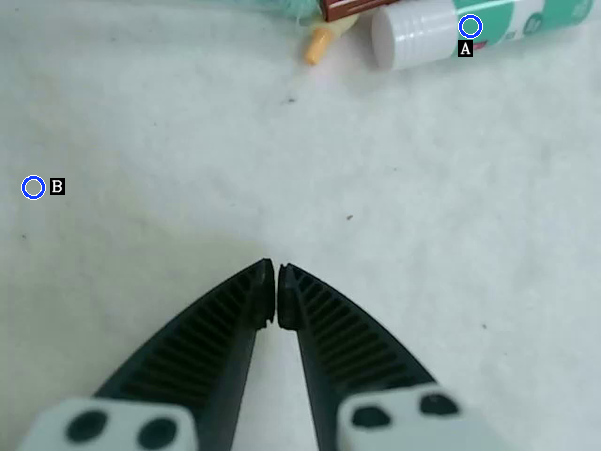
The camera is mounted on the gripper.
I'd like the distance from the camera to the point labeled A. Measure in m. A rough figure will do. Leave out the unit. 0.16
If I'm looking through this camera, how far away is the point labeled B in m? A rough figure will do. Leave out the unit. 0.15
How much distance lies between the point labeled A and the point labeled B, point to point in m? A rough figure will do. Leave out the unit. 0.17
